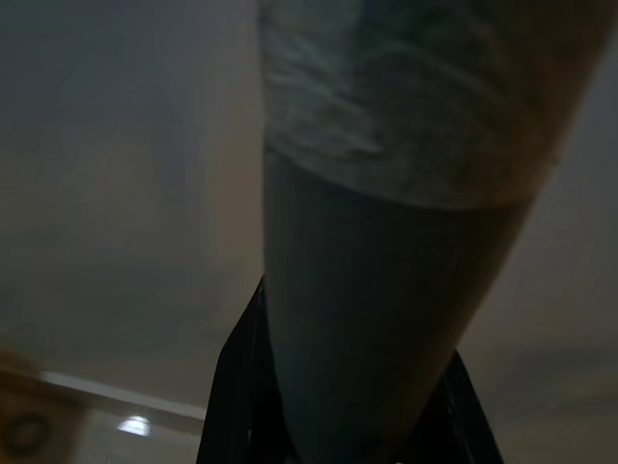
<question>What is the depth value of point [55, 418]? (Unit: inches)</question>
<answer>about 31.7 in</answer>
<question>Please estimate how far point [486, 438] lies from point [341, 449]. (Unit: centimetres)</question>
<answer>about 2.4 cm</answer>
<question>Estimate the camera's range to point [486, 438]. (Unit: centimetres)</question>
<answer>about 6.5 cm</answer>
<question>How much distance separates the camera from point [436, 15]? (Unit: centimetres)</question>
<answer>about 10.5 cm</answer>
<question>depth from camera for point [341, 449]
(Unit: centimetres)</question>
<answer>about 6.4 cm</answer>
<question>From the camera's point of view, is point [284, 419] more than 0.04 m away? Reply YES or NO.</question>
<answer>YES</answer>
